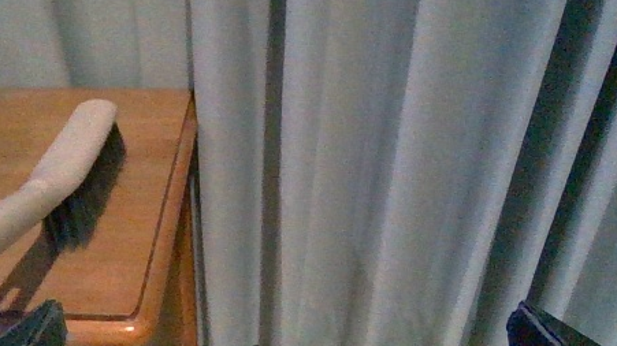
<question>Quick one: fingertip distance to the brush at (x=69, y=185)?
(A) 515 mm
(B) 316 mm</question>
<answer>(B) 316 mm</answer>
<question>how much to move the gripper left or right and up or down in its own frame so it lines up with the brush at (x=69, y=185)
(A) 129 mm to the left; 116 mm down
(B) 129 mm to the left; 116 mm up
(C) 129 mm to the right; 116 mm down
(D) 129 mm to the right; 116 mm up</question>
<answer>(A) 129 mm to the left; 116 mm down</answer>
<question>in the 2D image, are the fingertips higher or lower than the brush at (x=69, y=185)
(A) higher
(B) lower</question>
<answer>(B) lower</answer>
